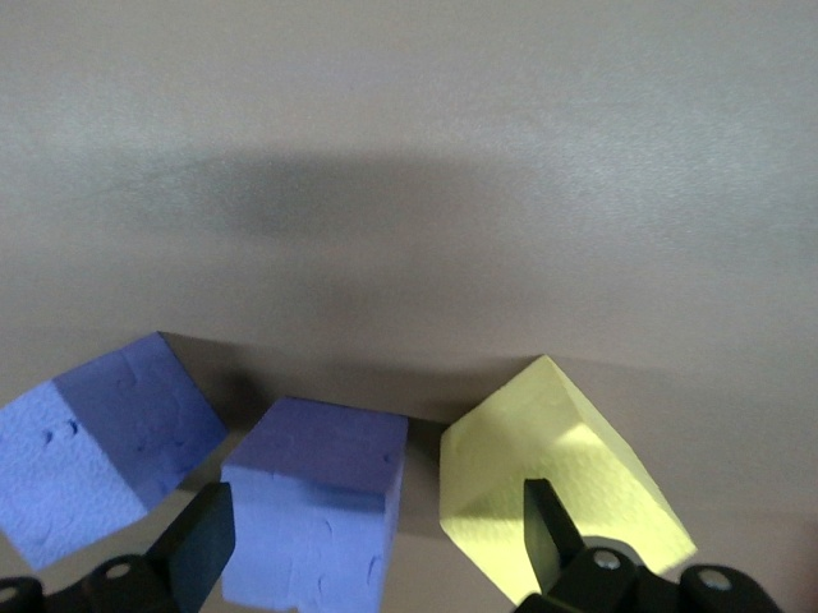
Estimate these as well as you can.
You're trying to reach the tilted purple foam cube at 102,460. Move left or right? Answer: Left.
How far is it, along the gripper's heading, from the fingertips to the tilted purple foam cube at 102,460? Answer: Roughly 1.1 cm.
